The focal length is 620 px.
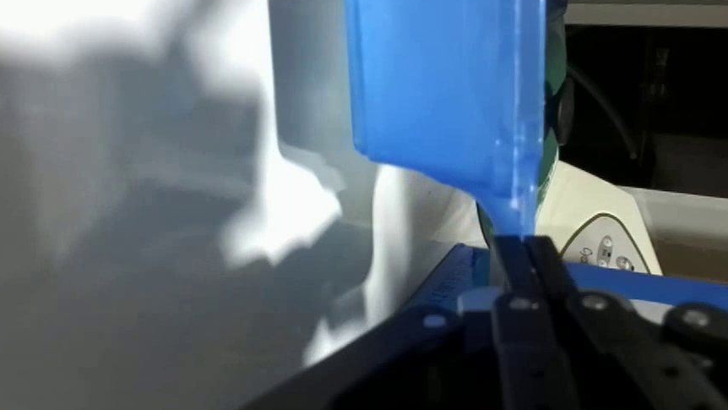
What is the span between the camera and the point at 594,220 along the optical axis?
59.0 cm

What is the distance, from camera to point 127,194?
161mm

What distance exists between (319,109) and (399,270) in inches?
4.44

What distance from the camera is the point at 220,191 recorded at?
7.47 inches

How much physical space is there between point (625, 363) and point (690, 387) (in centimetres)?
1.0

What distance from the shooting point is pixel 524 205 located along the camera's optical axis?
0.157 metres

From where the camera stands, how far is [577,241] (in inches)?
22.72

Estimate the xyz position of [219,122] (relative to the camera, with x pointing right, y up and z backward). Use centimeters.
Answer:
(-4.2, 2.4, -18.5)

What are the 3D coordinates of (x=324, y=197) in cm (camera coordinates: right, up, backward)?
(-1.5, 0.3, -24.3)

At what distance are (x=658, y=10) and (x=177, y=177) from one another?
1585 mm

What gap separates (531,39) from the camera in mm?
145

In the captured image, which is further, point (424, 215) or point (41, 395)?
point (424, 215)

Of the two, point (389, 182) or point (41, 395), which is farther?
point (389, 182)

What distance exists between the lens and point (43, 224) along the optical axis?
0.143 m

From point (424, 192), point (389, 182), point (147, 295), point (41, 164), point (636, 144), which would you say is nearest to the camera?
point (41, 164)

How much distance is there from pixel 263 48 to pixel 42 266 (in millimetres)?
93

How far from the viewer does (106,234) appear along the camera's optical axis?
157 millimetres

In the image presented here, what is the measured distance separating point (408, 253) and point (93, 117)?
19.8cm

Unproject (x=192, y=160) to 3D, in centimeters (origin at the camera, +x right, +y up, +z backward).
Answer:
(-4.8, 1.3, -17.8)

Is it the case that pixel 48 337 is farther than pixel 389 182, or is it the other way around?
pixel 389 182

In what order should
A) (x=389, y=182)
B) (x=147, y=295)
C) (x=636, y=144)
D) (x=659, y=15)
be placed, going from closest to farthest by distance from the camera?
1. (x=147, y=295)
2. (x=389, y=182)
3. (x=659, y=15)
4. (x=636, y=144)

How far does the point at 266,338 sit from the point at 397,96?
0.329 ft

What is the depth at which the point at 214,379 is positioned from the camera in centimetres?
19.9
